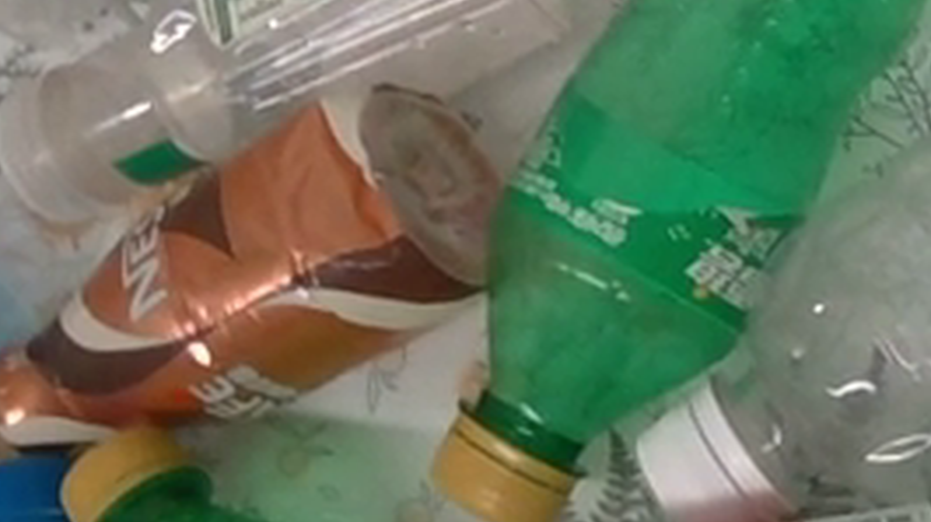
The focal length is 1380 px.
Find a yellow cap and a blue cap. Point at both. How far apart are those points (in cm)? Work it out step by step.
Yellow cap: at (488, 474), depth: about 29.1 cm
Blue cap: at (12, 499), depth: about 33.7 cm
Offset in the image plane: about 12.3 cm
Depth offset = 33.7 - 29.1 = 4.6 cm
Distance = sqrt(offset in the image plane^2 + depth offset^2) = sqrt(12.3^2 + 4.6^2) = 13.1 cm
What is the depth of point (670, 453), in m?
0.277
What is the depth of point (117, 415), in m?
0.333
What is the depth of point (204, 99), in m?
0.341
